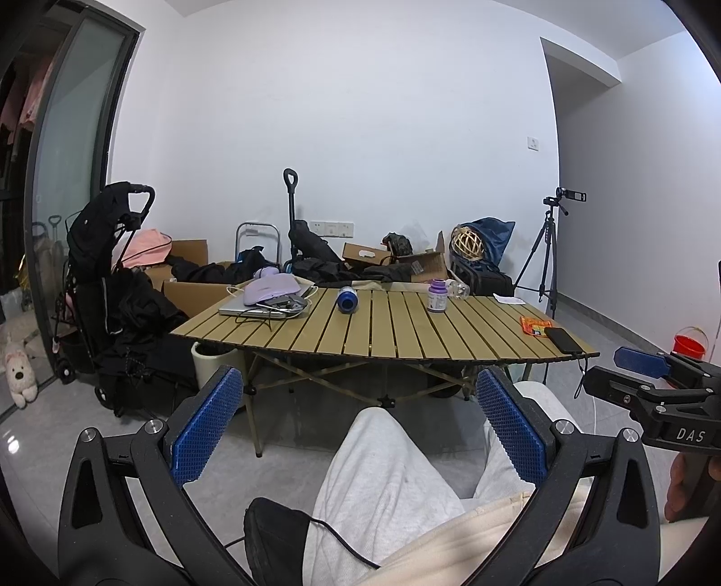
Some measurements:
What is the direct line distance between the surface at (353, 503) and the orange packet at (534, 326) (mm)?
Approx. 766mm
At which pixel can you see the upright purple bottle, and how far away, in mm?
(437, 295), 846mm
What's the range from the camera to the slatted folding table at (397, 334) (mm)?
Approx. 693mm
